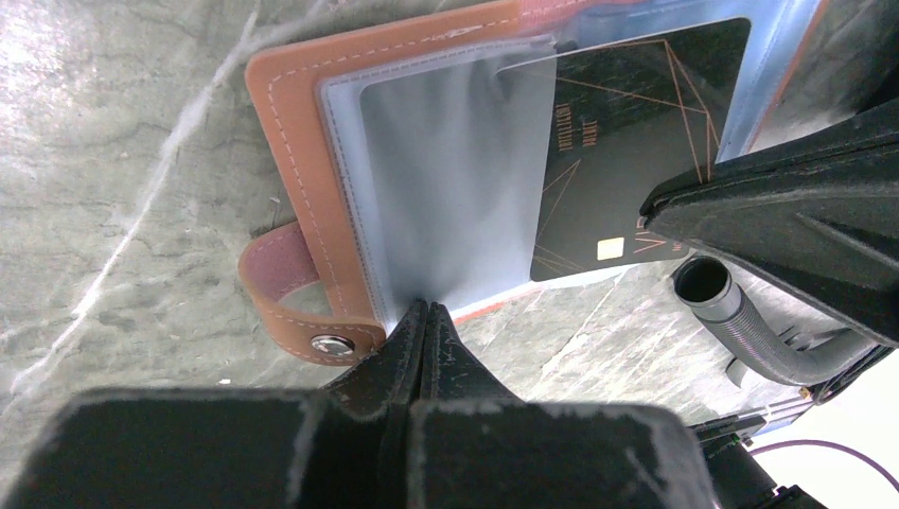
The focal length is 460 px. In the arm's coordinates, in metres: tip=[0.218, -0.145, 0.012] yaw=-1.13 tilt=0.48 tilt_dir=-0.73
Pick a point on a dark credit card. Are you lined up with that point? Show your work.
Dark credit card: at (645, 89)
Going straight down, the gripper lands at: (421, 296)
Gap right in the image ≈ 0.053 m
Gap up in the image ≈ 0.069 m
Image right, in the arm's axes = (cos(yaw), sin(yaw)) = (cos(-1.13), sin(-1.13)) = (0.427, -0.904)
Image up, in the arm's axes = (-sin(yaw), cos(yaw)) = (0.904, 0.427)
Move = gap right × image right + gap up × image up = 0.053 × (0.427, -0.904) + 0.069 × (0.904, 0.427) = (0.085, -0.018) m
Goal = tip + move = (0.218, -0.145) + (0.085, -0.018) = (0.303, -0.163) m
Distance to move = √(0.085² + (-0.018)²) = 0.087 m
Lined up (within 0.02 m)? 0.087 ≥ 0.02, so no
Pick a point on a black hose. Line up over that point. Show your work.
Black hose: at (706, 291)
Going straight down, the gripper lands at: (421, 296)
Gap right in the image ≈ 0.132 m
Gap up in the image ≈ -0.035 m
Image right, in the arm's axes = (cos(yaw), sin(yaw)) = (cos(-1.13), sin(-1.13)) = (0.427, -0.904)
Image up, in the arm's axes = (-sin(yaw), cos(yaw)) = (0.904, 0.427)
Move = gap right × image right + gap up × image up = 0.132 × (0.427, -0.904) + (-0.035) × (0.904, 0.427) = (0.025, -0.134) m
Goal = tip + move = (0.218, -0.145) + (0.025, -0.134) = (0.243, -0.279) m
Distance to move = √(0.025² + (-0.134)²) = 0.136 m
Already lined up (within 0.02 m)? 0.136 ≥ 0.02, so no
